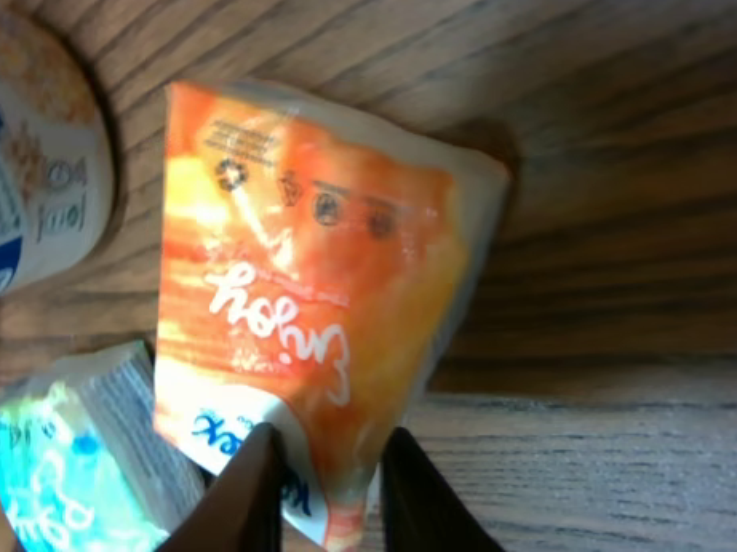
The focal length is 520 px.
If the gripper always grabs whichever remaining object is closest to the camera, would it grab the orange packet located at (334, 210) later than the teal packet located at (99, 487)?
a) yes
b) no
Answer: b
If a background remover erased everything farther away than the nearer of the orange packet located at (334, 210) and the teal packet located at (99, 487), would the orange packet located at (334, 210) survive?
a) yes
b) no
Answer: a
In the camera image, which side of the teal packet located at (99, 487), left or right, is the one farther from the gripper?
a) right
b) left
Answer: b
Should a planner that only sees the right half of the picture be able to grasp the teal packet located at (99, 487)?
a) yes
b) no
Answer: b
Working up from the photo's lower edge, would the orange packet located at (334, 210) be met sooner than the teal packet located at (99, 487)?
a) no
b) yes
Answer: a
